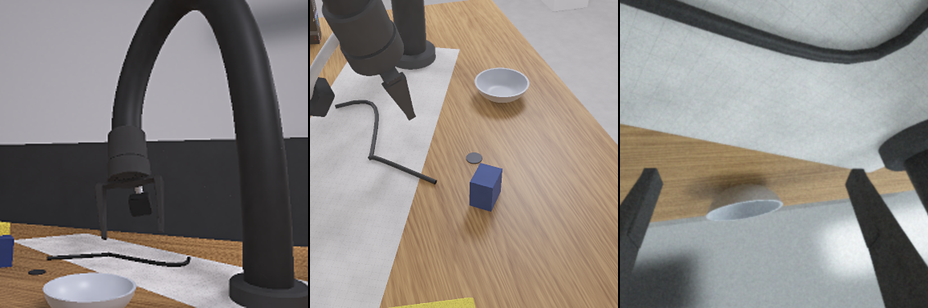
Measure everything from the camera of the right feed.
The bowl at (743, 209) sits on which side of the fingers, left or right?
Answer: left
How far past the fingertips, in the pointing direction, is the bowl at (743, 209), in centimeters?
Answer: 10.2 cm
